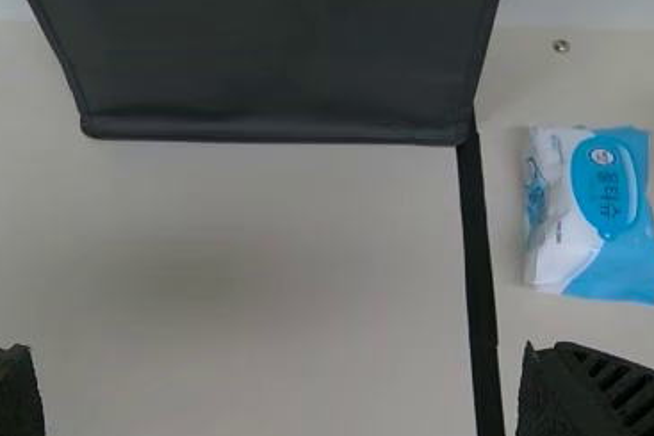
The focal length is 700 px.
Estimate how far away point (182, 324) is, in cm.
47.2
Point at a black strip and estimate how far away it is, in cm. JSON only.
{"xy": [474, 218], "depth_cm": 51.3}
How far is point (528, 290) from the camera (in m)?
0.49
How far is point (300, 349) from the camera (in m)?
0.47
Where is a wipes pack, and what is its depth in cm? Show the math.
Pixel: (592, 241)
Opposite edges: (595, 298), (598, 131)
Size in pixels = sqrt((598 - 595)^2 + (298 - 131)^2) = 167 px
Actual size: about 11.6 cm
Depth = focal length * actual size / size in pixels = 700 * 11.6 / 167 = 48.6 cm
